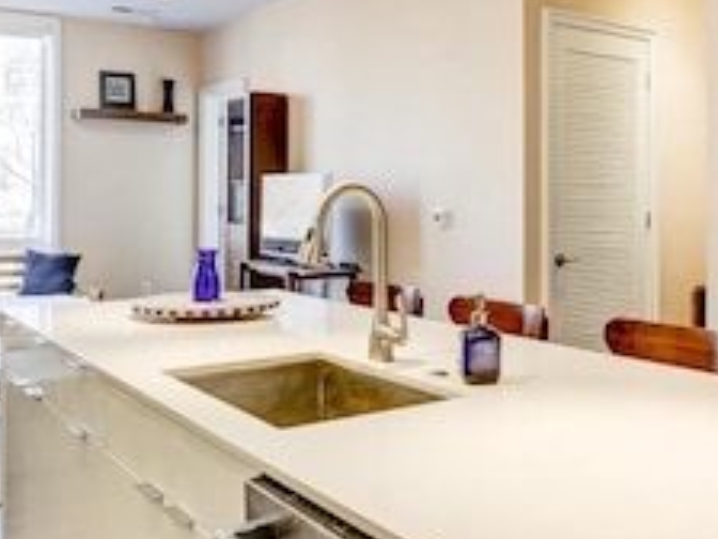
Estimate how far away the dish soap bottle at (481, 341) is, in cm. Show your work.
Endpoints: (481, 296), (481, 385)
True size ~ 17.9 cm
Apparent size = 385 - 296 = 89 px
Focal length ~ 850 px
Distance = focal length * true size / apparent size = 850 * 17.9 / 89 = 171.0 cm
